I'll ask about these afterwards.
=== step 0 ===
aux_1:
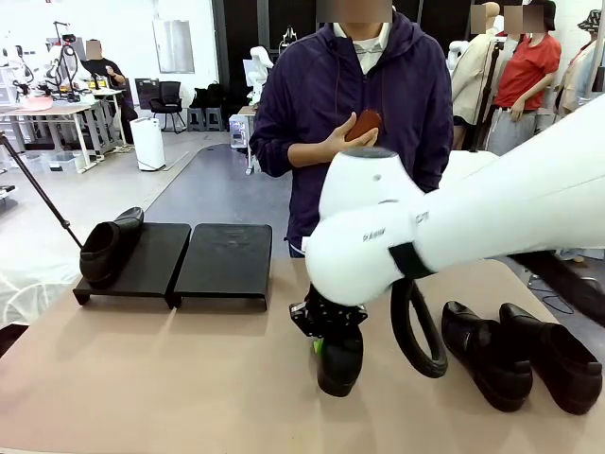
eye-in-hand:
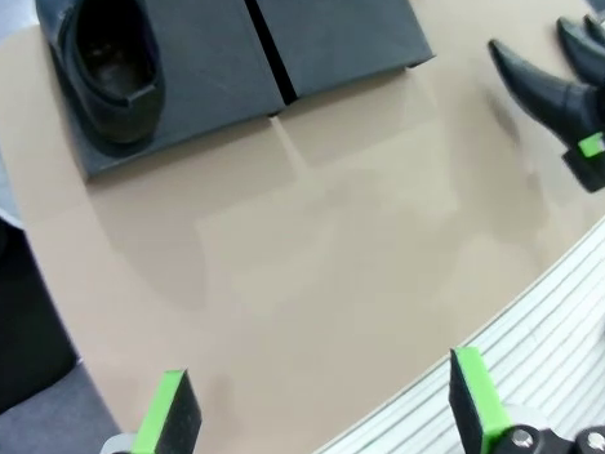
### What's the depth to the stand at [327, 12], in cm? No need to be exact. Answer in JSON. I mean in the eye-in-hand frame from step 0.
{"value_cm": 51}

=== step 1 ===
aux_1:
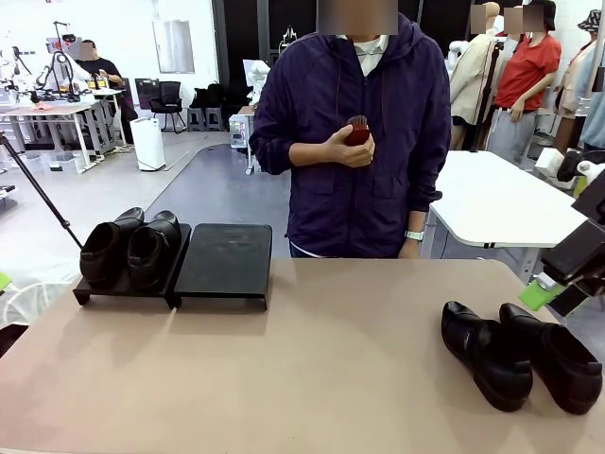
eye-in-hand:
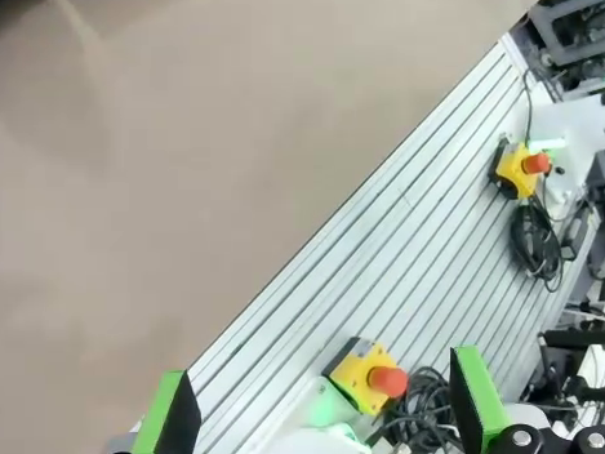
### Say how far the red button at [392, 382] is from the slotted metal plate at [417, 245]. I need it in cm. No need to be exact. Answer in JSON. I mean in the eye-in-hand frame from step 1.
{"value_cm": 24}

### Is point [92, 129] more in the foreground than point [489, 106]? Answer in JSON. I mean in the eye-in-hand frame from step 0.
{"value": true}

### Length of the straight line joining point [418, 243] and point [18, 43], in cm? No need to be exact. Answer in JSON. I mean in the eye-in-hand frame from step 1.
{"value_cm": 61}

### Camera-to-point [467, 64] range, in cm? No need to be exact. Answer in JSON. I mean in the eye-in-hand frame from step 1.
{"value_cm": 62}

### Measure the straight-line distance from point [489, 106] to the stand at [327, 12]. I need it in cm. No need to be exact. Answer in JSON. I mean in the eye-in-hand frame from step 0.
{"value_cm": 30}

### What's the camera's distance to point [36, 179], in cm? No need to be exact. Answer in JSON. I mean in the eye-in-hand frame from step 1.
{"value_cm": 33}

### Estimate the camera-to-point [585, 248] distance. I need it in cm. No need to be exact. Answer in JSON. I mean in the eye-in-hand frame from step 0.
{"value_cm": 82}

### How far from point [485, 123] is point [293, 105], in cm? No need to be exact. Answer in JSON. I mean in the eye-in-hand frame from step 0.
{"value_cm": 29}

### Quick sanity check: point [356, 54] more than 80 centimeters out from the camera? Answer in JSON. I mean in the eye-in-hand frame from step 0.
{"value": false}

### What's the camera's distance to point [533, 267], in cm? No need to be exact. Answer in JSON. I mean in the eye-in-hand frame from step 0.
{"value_cm": 60}

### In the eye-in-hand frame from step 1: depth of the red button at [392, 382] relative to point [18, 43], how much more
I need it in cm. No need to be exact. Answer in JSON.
{"value_cm": 23}

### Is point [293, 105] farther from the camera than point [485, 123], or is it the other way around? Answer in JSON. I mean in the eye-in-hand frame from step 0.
{"value": "point [485, 123]"}

